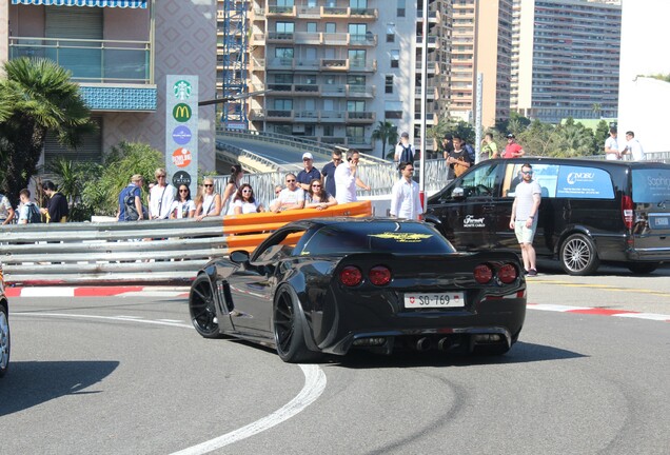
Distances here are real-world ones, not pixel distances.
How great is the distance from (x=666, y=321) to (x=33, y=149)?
18322 mm

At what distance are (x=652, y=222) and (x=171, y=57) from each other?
70.0 feet

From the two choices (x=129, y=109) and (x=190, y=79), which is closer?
(x=190, y=79)

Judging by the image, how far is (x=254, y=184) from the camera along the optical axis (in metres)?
30.1

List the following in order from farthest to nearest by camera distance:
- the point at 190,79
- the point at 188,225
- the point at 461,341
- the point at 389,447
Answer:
the point at 190,79 > the point at 188,225 > the point at 461,341 > the point at 389,447

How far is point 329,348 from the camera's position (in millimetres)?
9430

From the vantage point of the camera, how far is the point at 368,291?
9.38 m

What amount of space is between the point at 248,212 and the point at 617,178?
6.00 meters

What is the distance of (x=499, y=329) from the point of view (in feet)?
32.1

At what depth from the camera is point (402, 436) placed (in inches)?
268

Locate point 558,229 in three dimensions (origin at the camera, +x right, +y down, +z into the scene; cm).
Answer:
(375, 3, 1969)

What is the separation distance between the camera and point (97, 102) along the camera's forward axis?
33.7 metres

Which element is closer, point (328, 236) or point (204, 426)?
point (204, 426)

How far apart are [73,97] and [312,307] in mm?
18956

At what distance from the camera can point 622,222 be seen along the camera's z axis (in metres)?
18.8

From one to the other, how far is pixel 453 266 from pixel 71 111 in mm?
18818

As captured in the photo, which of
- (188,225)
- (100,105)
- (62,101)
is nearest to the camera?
(188,225)

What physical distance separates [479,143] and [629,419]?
27014 millimetres

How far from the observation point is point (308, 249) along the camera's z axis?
1050 centimetres

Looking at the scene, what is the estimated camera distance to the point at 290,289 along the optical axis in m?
9.79

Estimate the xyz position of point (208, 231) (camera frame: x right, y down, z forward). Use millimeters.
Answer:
(-1972, 57, 18281)

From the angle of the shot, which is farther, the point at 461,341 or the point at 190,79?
the point at 190,79

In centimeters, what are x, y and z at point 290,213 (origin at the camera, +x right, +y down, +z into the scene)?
(-68, -22, 1794)
